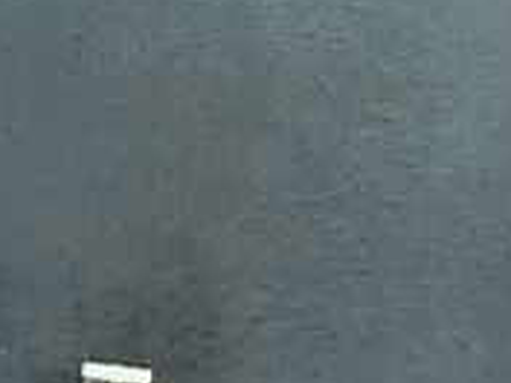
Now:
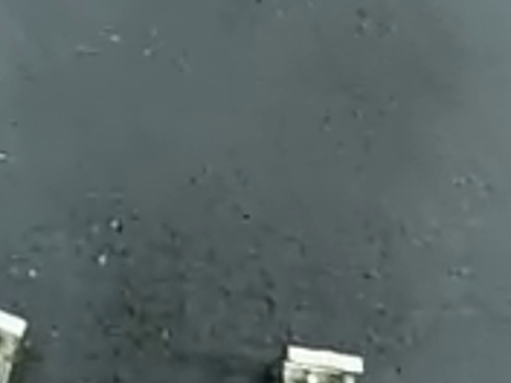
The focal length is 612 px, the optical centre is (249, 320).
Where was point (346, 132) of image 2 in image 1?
[155, 167]
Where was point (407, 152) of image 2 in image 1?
[216, 180]
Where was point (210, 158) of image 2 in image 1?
[34, 203]
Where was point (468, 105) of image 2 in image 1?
[283, 128]
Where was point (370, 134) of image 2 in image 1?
[178, 168]
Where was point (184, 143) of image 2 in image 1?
[13, 192]
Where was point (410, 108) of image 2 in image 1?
[220, 138]
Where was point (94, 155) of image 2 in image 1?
out of view
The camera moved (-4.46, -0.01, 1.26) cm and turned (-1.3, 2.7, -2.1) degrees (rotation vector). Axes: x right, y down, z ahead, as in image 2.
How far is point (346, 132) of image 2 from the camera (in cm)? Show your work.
Match in image 1: (155, 167)
Lens distortion: too large to triangulate
Depth by eye: about 11.6 cm
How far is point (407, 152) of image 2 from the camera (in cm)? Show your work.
Match in image 1: (216, 180)
Lens distortion: too large to triangulate
Depth by eye: about 11.8 cm
